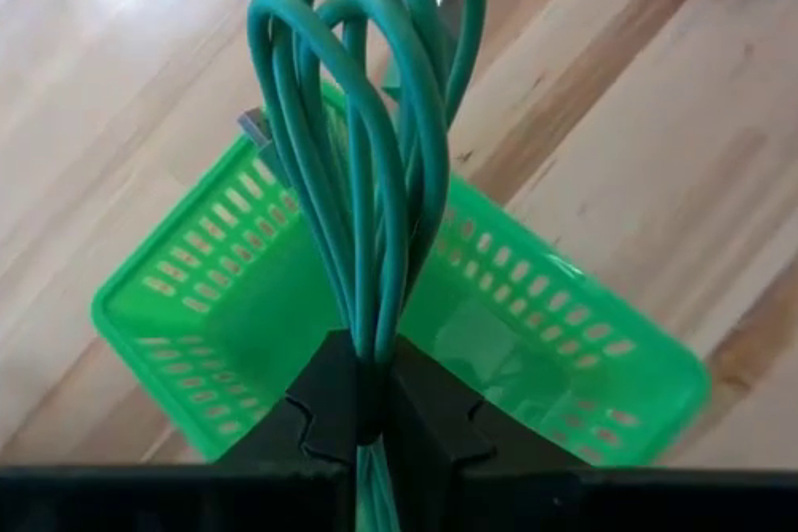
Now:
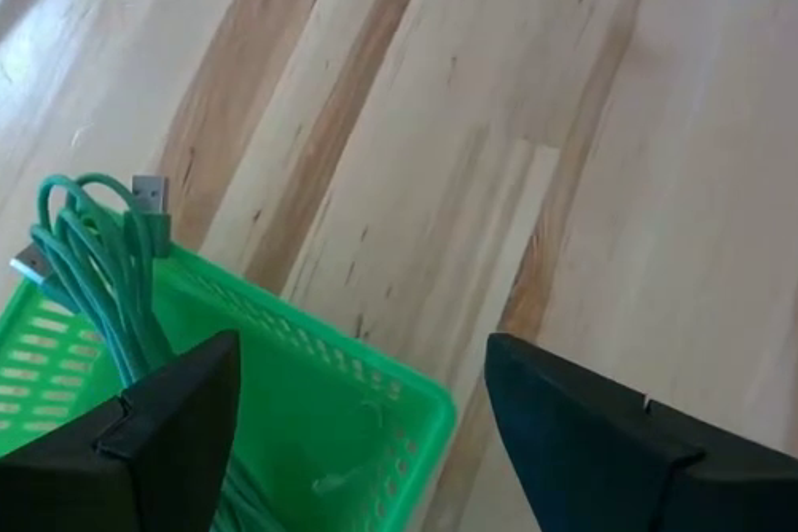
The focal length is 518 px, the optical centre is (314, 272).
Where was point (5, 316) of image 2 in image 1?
[215, 170]
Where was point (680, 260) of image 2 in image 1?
out of view
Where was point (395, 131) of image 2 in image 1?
[650, 111]
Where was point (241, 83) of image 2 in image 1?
[486, 12]
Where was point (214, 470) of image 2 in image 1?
on the gripper
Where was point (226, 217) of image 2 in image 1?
hidden
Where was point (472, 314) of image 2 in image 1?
[682, 335]
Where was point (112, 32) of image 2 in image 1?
out of view
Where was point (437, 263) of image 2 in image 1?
[657, 268]
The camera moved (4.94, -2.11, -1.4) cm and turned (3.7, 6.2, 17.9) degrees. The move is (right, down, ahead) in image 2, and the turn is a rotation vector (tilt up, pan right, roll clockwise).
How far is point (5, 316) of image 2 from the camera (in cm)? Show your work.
Match in image 1: (215, 170)
Lens distortion: small
Without the rotation = (215, 170) rotated by (-3.7, -6.2, -17.9) degrees = (135, 246)
Parallax in x = 135 − 5 = 130 px
Pixels from centre = 135 − 314 = -179 px
Depth = (focal length × move right − pixels from centre × move ahead) / parallax = (518 × 4.94 − (-179) × (-1.4)) / 130 = (2558.92 − 250.6) / 130 = 2308.32 / 130 = 17.8 cm
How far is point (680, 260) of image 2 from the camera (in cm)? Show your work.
Match in image 1: out of view, so can't triangulate
Depth ≈ 20.1 cm
